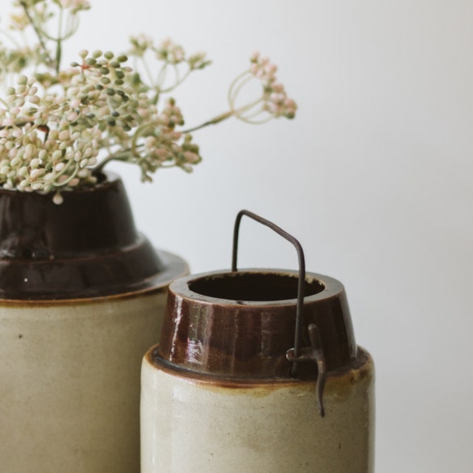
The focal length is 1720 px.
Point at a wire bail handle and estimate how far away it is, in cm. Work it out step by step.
Position in the image: (312, 328)
Edge pixels: (246, 209), (323, 415)
Apparent span = √((323 − 246)² + (415 − 209)²) = 220 px
Actual span ≈ 11.7 cm
Distance = focal length × actual span / apparent span = 1720 × 11.7 / 220 = 91.5 cm
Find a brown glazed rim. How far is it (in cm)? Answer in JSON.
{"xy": [44, 248], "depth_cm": 100.9}
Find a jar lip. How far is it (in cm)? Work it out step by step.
Position in the image: (245, 284)
Edge pixels: (169, 287), (343, 287)
Apparent span = 343 − 169 = 174 px
Actual span ≈ 10.0 cm
Distance = focal length × actual span / apparent span = 1720 × 10.0 / 174 = 98.9 cm
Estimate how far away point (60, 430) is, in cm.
101.4
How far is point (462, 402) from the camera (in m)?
1.174
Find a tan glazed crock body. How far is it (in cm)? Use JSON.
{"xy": [33, 404], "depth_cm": 100.8}
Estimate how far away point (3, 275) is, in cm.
100.4
